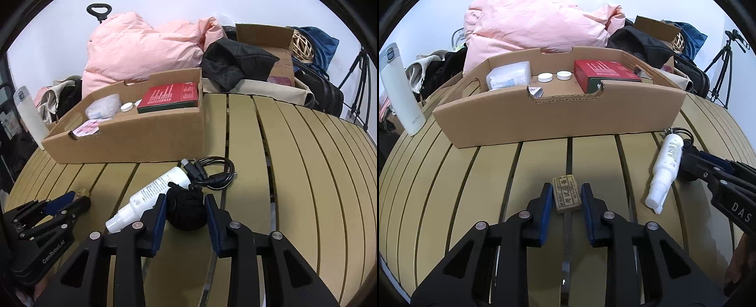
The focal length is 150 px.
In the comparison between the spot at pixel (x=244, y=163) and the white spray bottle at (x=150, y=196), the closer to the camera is the white spray bottle at (x=150, y=196).
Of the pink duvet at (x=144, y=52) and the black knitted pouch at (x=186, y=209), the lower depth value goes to the black knitted pouch.
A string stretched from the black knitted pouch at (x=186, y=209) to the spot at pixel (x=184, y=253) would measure five centimetres.
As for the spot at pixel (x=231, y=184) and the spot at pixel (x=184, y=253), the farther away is the spot at pixel (x=231, y=184).
